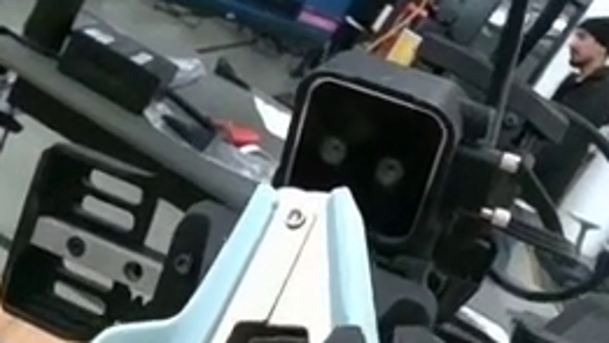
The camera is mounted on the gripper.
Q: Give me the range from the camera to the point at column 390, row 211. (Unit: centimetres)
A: 23.0 cm
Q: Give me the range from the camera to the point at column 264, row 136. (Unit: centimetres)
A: 107.4 cm
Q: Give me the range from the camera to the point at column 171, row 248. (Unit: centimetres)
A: 21.0 cm
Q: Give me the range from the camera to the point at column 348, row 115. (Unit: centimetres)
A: 22.6 cm
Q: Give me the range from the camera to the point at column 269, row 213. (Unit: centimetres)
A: 14.3 cm
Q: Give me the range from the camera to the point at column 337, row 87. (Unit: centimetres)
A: 22.5 cm
